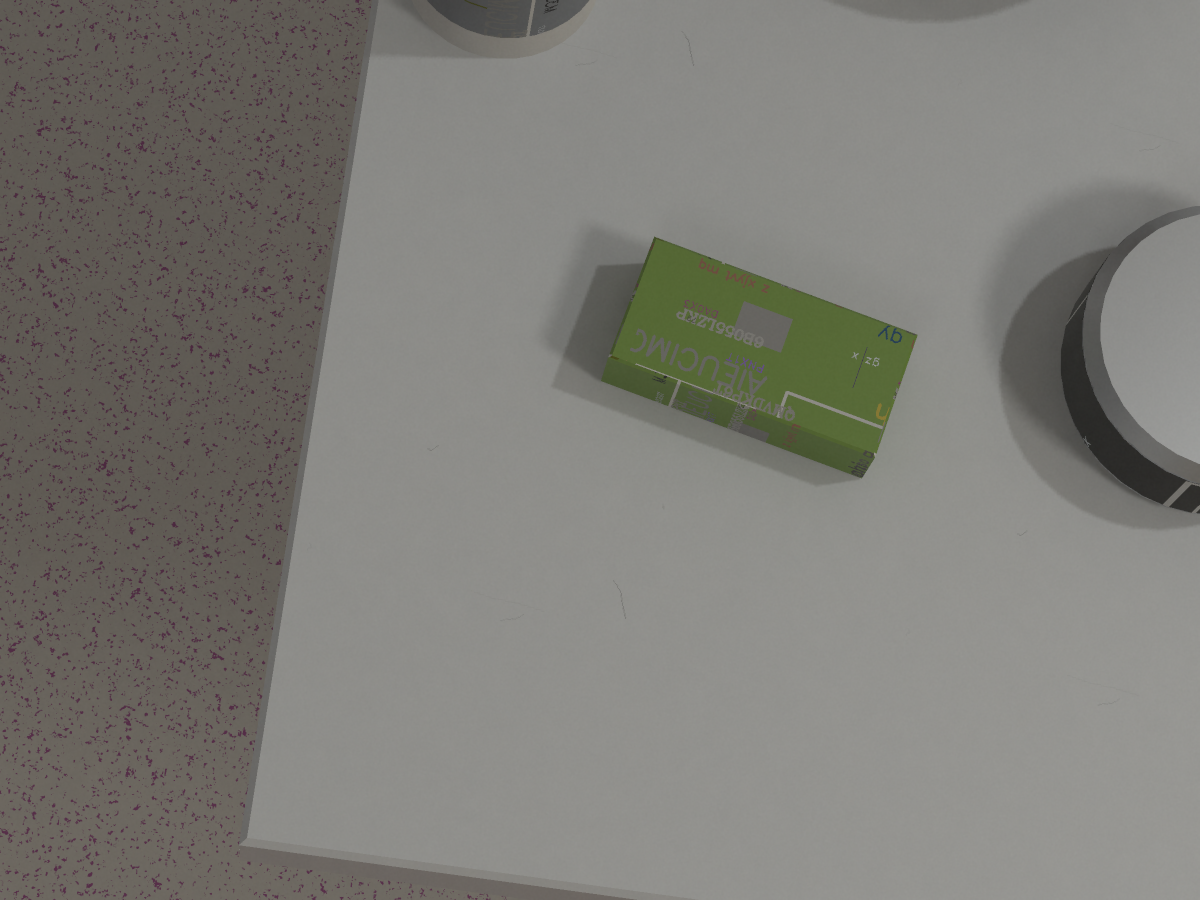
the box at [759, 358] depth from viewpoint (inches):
34.1
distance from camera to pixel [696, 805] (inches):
33.5
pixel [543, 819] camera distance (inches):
33.3
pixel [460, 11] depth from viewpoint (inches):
34.9
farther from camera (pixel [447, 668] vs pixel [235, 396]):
pixel [235, 396]
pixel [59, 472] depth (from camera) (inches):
71.0
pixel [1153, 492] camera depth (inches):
34.6
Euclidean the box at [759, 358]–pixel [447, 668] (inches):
4.8
